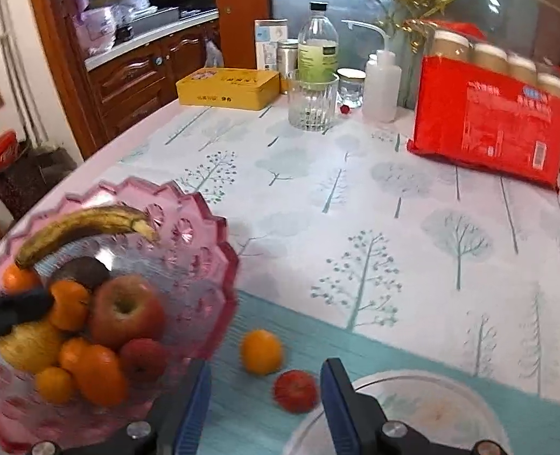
**Question:** How far is point (135,114) from where the picture was taken? A rough figure will do.
**Answer:** 1407 millimeters

**Question:** Could you estimate how far point (343,343) is from the camera? A rough figure will do.
**Answer:** 263 millimeters

**Question:** What's the depth to point (130,56)? A rough figure will do.
**Answer:** 1250 millimeters

**Question:** Is point (89,210) more in the foreground than point (466,104)? True or false?
**Answer:** true

**Question:** what is distance of point (448,276) to the camera
A rough figure will do.
**Answer:** 313 millimeters

**Question:** Estimate the camera's range to point (108,69). A rough figure will do.
**Answer:** 1166 millimeters

**Question:** What distance separates point (89,210) from point (108,69)? A rough figure will do.
**Answer:** 1238 millimeters

